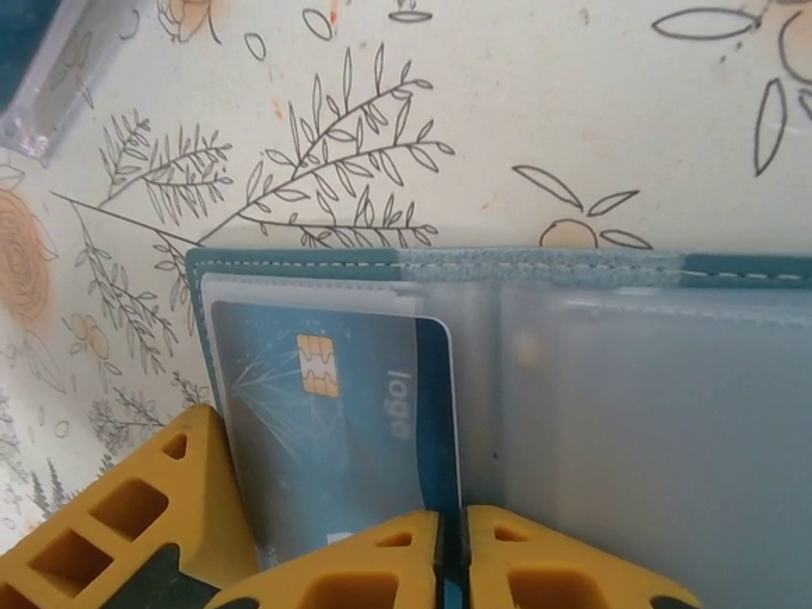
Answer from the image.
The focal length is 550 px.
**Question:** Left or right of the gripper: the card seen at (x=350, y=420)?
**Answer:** Left.

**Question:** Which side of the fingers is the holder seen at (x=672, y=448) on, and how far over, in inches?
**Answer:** Right 1.2 in.

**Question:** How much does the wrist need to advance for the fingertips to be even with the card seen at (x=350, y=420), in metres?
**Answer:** 0.014 m.

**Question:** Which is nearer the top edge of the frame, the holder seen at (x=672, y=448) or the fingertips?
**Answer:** The holder seen at (x=672, y=448).

